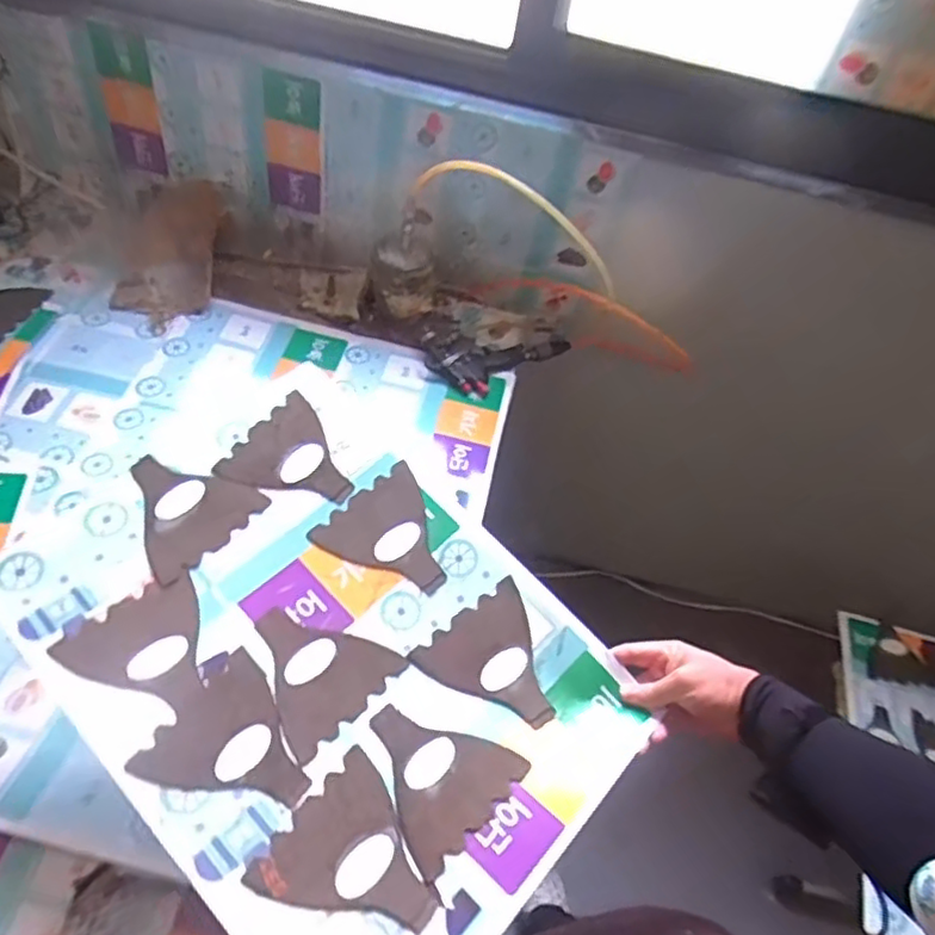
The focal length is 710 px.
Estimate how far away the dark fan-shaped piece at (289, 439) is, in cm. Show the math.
Edges: (215, 476), (304, 397)
Actual span ≈ 11.8 cm
Apparent span = √((304 - 215)² + (476 - 397)²) = 119 px
Distance from the camera = focal length × actual span / apparent span = 710 × 11.8 / 119 = 70.4 cm
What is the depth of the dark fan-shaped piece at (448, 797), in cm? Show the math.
Edges: (526, 760), (423, 879)
Actual span ≈ 12.8 cm
Apparent span = √((526 - 423)² + (879 - 760)²) = 157 px
Distance from the camera = focal length × actual span / apparent span = 710 × 12.8 / 157 = 57.9 cm
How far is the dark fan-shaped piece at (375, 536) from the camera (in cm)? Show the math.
Edges: (354, 495), (428, 594)
Actual span ≈ 11.9 cm
Apparent span = √((428 - 354)² + (594 - 495)²) = 124 px
Distance from the camera = focal length × actual span / apparent span = 710 × 11.9 / 124 = 68.1 cm
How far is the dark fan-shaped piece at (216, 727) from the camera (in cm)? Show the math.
Edges: (126, 769), (302, 771)
Actual span ≈ 14.0 cm
Apparent span = √((302 - 126)² + (771 - 769)²) = 176 px
Distance from the camera = focal length × actual span / apparent span = 710 × 14.0 / 176 = 56.5 cm
